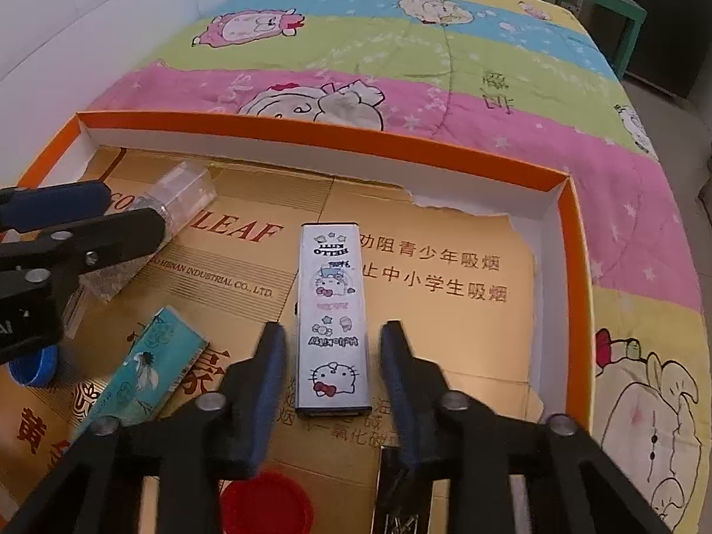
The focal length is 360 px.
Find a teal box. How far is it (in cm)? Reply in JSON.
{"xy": [151, 369], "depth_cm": 11.4}
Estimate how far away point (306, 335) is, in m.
0.122
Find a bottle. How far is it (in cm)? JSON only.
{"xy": [181, 195], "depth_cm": 15.9}
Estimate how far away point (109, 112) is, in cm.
18.8
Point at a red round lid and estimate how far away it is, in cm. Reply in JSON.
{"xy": [266, 511], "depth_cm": 9.2}
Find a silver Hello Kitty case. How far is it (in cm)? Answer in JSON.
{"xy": [332, 322], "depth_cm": 12.5}
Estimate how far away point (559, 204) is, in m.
0.143
